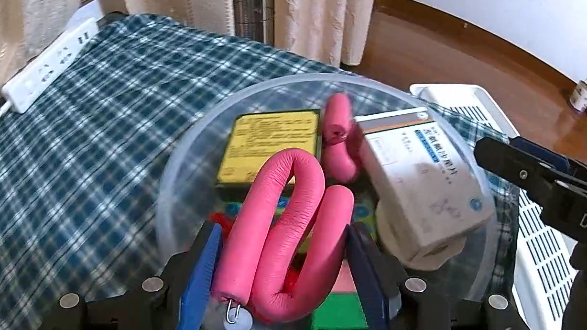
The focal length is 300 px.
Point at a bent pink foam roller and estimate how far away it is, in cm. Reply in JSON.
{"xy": [282, 224], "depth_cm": 11.6}
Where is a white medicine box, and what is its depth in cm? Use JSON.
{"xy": [421, 181], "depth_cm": 16.5}
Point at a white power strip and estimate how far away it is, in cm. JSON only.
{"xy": [48, 66], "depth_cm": 30.3}
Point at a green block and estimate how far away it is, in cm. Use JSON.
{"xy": [337, 319], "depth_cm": 12.4}
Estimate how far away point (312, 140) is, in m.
0.186
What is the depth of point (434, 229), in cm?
14.5
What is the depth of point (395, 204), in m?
0.159
